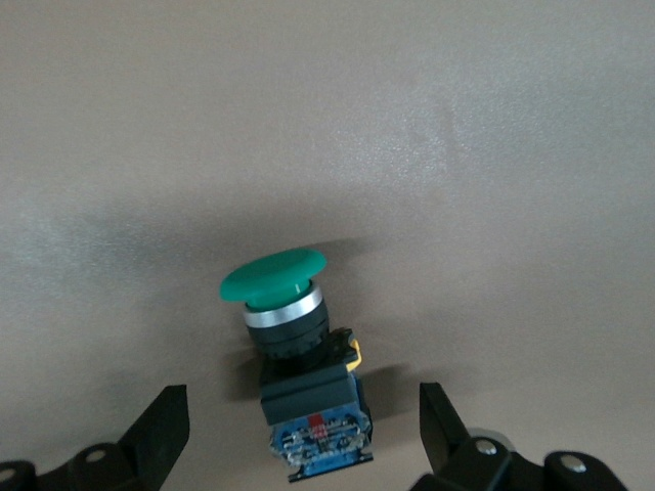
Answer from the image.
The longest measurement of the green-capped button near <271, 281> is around 0.037 m.
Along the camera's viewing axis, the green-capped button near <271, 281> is 0.133 m out.
